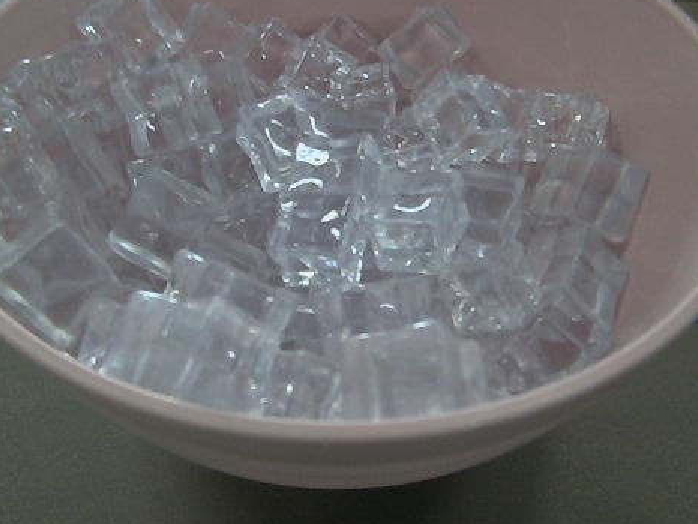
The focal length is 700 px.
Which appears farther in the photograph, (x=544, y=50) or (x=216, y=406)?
(x=544, y=50)

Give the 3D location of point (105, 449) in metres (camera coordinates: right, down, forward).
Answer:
(-0.073, 0.056, 0.211)

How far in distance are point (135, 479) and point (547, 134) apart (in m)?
0.16

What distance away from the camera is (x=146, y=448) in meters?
0.21

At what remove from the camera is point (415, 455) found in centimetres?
12.5

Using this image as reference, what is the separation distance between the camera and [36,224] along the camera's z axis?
163 millimetres

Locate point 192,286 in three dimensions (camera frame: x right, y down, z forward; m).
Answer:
(-0.038, 0.006, 0.169)

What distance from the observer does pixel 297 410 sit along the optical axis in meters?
0.14

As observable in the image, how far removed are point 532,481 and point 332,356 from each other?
0.10 metres

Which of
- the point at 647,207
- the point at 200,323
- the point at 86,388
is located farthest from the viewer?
the point at 647,207

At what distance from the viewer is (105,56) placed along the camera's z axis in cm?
21.3

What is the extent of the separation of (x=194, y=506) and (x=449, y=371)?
0.335ft

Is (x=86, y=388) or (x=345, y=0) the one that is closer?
(x=86, y=388)

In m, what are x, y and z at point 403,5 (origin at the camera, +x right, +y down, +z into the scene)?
(0.019, -0.092, 0.247)

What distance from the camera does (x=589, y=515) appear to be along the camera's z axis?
20.2cm

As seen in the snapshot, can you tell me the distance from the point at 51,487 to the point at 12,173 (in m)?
0.09

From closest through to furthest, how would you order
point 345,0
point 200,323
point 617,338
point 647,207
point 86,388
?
point 86,388 < point 200,323 < point 617,338 < point 647,207 < point 345,0

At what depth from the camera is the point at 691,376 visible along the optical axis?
0.23 meters

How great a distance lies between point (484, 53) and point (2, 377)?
195 mm

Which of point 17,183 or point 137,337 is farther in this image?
point 17,183

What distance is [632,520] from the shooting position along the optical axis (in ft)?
0.66

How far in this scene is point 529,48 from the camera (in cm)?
23.3
